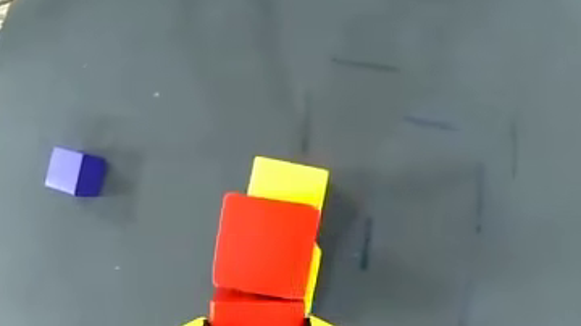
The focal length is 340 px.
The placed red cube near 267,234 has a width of 2.9 cm.
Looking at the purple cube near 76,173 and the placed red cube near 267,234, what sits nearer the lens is the placed red cube.
